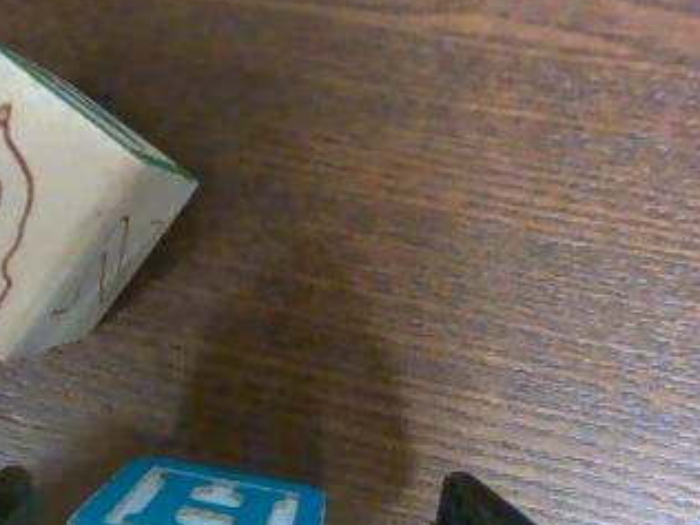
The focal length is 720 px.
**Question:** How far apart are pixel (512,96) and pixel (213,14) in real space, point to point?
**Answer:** 4.8 centimetres.

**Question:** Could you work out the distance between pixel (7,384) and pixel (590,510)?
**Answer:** 9.3 centimetres.

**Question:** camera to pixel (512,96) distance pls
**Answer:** 11.3 centimetres.

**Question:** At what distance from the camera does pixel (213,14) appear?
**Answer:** 11.3 centimetres.

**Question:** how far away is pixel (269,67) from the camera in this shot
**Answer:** 11.3 centimetres.

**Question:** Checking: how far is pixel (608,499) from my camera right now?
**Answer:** 11.3 centimetres.

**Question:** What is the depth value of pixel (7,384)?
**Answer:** 11.4 centimetres.

